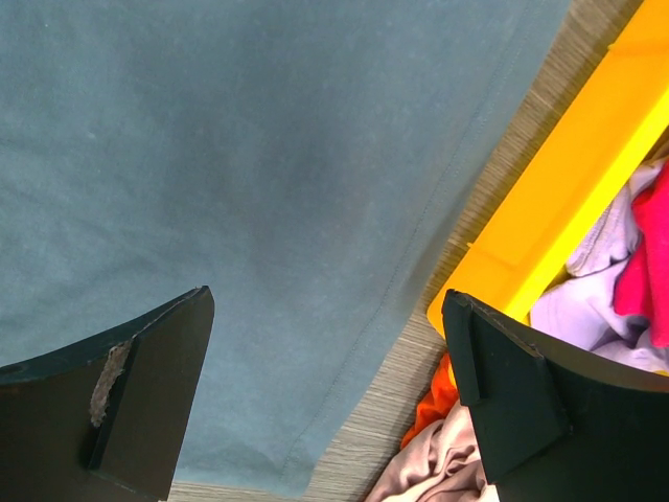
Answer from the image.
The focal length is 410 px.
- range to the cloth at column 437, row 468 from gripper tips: 0.16m.
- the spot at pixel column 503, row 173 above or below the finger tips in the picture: Above.
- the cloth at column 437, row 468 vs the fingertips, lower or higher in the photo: Lower.
